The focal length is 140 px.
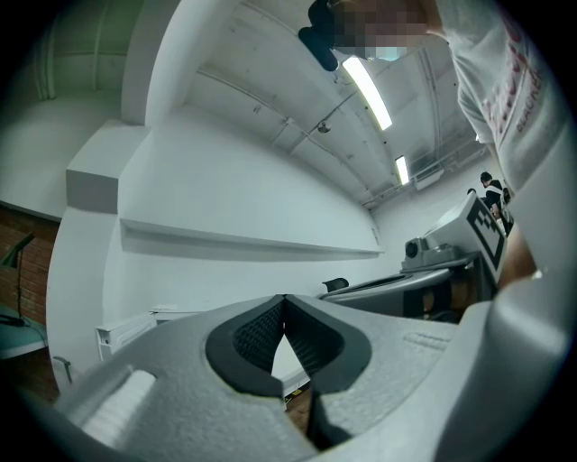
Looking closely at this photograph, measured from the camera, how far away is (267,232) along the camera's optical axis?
114.2cm

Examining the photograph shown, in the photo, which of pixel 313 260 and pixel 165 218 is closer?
pixel 165 218

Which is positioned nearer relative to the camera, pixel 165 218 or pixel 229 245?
pixel 165 218

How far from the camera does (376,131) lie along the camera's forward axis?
1.958 metres

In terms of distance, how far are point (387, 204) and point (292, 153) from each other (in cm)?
375.1

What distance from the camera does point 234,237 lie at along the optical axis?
0.981 meters

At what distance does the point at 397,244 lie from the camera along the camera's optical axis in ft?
11.630

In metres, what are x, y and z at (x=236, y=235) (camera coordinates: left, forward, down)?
(0.360, 0.951, 0.043)

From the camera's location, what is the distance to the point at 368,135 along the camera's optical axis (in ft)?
6.756

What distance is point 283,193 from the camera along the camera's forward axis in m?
1.521

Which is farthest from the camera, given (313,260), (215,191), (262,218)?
(313,260)

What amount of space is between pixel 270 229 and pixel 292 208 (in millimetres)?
458

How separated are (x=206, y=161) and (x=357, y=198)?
3.810m

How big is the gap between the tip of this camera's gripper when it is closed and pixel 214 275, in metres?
0.965

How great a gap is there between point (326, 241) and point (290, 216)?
609 millimetres

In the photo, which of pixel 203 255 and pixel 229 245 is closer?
pixel 203 255

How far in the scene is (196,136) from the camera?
3.406 ft

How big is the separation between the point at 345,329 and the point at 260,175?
1515mm

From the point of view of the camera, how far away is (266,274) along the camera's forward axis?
114.6cm

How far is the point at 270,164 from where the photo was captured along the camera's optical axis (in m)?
1.611

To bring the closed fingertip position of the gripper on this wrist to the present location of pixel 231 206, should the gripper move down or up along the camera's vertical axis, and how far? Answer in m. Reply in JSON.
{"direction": "up", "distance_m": 0.234}

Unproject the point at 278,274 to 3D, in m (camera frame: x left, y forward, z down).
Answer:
(0.076, 1.221, 0.423)

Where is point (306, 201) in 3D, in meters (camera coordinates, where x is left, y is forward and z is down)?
(-0.276, 1.789, -0.369)

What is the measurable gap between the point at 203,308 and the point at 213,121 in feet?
6.336

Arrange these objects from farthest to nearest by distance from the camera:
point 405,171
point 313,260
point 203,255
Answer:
point 405,171 → point 313,260 → point 203,255

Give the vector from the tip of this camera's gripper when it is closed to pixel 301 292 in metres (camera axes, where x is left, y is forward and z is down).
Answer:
(-0.146, 1.191, 0.593)

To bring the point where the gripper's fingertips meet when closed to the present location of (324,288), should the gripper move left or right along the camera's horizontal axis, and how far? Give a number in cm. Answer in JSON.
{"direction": "right", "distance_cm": 44.7}
